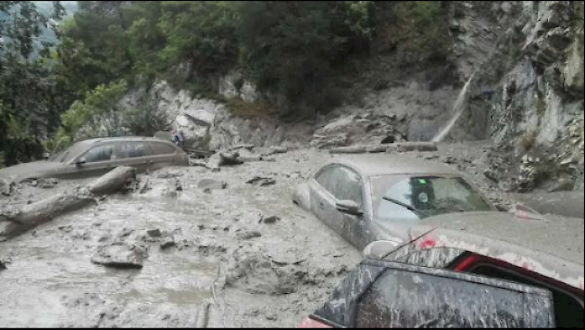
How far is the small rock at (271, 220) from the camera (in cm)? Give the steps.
Edge pixels: (259, 221), (280, 218)
Real size ~ 30.8 cm
Apparent size = sqrt((280 - 259)**2 + (221 - 218)**2) = 21 px
Focal length ~ 480 px
Distance = focal length * real size / apparent size = 480 * 30.8 / 21 = 704.0 cm
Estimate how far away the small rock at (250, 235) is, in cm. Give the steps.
Edge pixels: (236, 236), (261, 233)
Real size ~ 34.3 cm
Apparent size = sqrt((261 - 236)**2 + (236 - 233)**2) = 25 px
Distance = focal length * real size / apparent size = 480 * 34.3 / 25 = 658.6 cm
